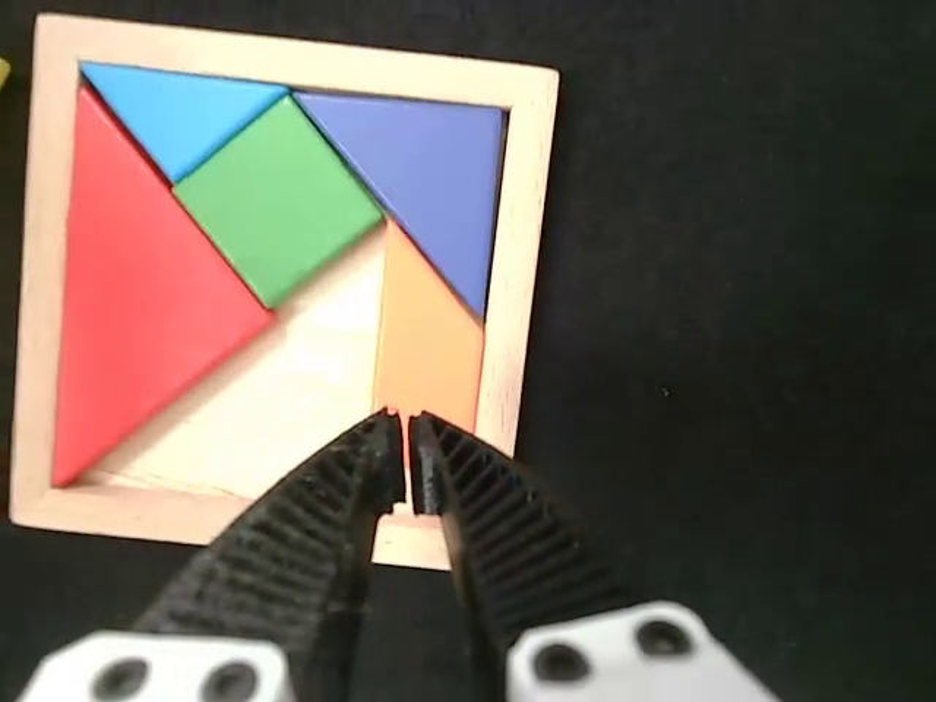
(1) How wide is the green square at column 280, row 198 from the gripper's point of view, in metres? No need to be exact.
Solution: 0.04 m
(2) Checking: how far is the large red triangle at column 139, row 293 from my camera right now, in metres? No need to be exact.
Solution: 0.16 m
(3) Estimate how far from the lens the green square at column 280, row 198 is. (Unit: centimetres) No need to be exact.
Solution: 16 cm
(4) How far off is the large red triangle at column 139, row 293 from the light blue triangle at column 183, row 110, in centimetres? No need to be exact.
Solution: 4 cm
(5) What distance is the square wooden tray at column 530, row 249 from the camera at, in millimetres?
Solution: 159 mm
